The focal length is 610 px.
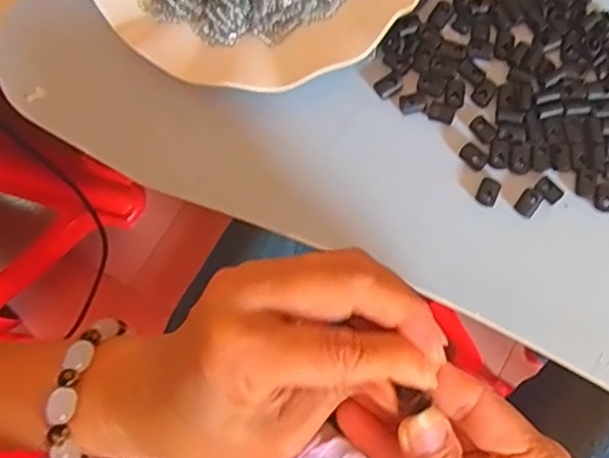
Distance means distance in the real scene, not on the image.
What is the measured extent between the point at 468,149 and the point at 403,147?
3.6cm

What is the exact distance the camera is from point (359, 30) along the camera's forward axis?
0.322 metres

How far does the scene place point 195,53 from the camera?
1.104 feet

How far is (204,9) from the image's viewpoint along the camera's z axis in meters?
0.338

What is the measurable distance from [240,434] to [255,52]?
193 millimetres

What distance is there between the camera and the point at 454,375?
0.246 m

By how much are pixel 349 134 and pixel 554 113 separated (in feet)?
0.372

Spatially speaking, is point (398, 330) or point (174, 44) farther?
point (174, 44)

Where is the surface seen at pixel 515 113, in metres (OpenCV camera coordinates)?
(0.114, -0.062, 0.314)

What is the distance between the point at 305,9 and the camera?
1.098 ft

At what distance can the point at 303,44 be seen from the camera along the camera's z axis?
1.082 feet

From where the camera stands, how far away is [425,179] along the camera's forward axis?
1.076 ft

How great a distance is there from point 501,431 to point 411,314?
0.060 meters

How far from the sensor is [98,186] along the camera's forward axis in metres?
0.947

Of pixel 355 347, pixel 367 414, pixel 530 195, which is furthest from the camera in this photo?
pixel 530 195

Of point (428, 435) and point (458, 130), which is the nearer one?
point (428, 435)

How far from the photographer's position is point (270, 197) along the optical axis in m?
0.342

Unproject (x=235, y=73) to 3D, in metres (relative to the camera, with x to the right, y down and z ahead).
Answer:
(-0.035, -0.083, 0.331)

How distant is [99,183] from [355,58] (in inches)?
27.87

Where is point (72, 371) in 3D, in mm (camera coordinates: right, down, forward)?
(-91, 56, 280)

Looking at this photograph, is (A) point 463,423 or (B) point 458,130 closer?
(A) point 463,423

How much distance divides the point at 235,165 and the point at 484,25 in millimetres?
159

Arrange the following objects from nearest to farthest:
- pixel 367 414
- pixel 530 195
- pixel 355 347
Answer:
1. pixel 355 347
2. pixel 367 414
3. pixel 530 195
